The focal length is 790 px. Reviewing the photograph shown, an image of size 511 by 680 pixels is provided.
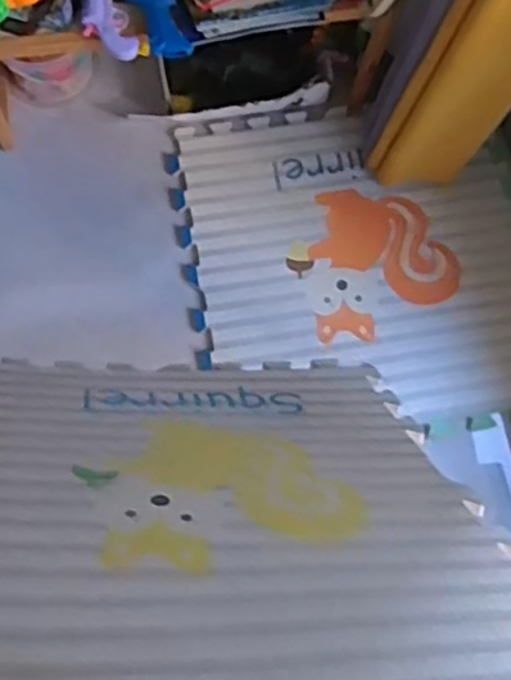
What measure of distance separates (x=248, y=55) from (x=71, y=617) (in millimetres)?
997

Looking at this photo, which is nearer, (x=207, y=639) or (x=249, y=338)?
(x=207, y=639)

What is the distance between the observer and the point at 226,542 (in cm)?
77.6

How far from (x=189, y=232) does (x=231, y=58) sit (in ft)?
1.045

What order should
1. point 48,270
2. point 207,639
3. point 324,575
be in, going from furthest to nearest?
1. point 48,270
2. point 324,575
3. point 207,639

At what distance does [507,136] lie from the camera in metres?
1.431

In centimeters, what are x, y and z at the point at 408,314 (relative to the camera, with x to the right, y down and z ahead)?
(25.6, -4.8, 136.7)

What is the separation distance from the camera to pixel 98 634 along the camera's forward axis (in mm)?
670

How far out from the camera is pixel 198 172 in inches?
54.35

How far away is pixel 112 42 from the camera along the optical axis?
3.484 feet

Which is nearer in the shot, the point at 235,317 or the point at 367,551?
the point at 367,551

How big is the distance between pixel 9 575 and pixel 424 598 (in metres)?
0.350

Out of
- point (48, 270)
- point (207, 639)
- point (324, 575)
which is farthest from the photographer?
point (48, 270)

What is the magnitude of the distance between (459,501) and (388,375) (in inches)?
17.96

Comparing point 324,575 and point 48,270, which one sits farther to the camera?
point 48,270

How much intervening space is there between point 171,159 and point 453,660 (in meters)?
0.943

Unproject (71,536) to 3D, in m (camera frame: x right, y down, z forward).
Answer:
(-0.166, 0.171, 0.743)

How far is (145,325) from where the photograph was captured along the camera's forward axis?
1.310 m

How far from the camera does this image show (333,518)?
0.851 meters

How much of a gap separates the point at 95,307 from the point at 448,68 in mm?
665

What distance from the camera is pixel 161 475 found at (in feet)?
2.780

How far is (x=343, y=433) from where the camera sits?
38.88 inches

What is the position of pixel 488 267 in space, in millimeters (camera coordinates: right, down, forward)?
(398, -130, 1389)
